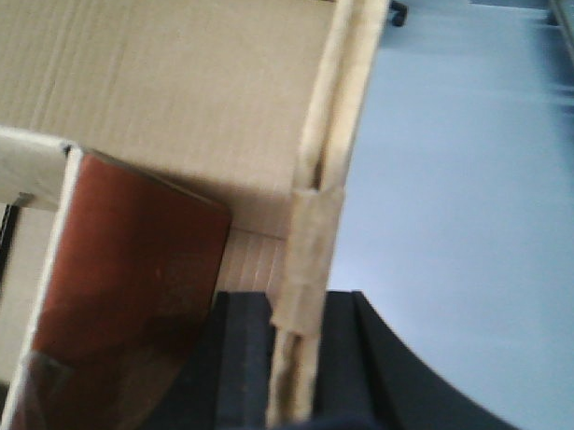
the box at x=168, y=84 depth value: 11.1 inches.
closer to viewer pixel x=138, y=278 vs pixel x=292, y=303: Pixel x=292, y=303.
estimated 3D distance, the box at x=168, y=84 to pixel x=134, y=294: 6.1 inches.
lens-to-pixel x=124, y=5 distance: 11.4 inches.
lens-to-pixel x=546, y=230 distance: 42.5 inches.
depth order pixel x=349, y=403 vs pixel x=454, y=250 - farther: Pixel x=454, y=250.
